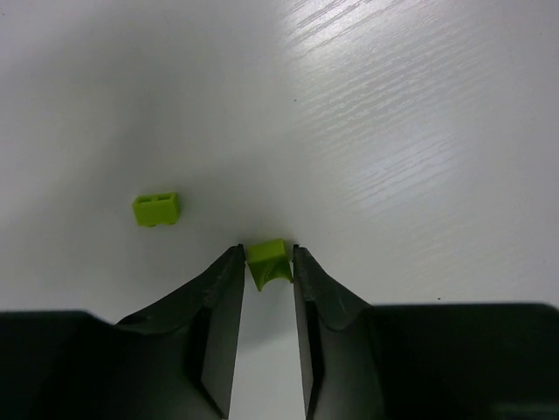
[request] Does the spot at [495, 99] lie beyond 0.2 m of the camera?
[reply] nope
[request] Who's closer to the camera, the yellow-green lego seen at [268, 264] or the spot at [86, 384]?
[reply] the spot at [86, 384]
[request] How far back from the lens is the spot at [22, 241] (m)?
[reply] 0.140 m
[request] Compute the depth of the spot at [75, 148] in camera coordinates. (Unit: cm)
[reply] 12.6 cm
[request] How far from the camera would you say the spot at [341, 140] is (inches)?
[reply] 5.3 in
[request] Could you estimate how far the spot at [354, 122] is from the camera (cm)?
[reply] 13.1 cm
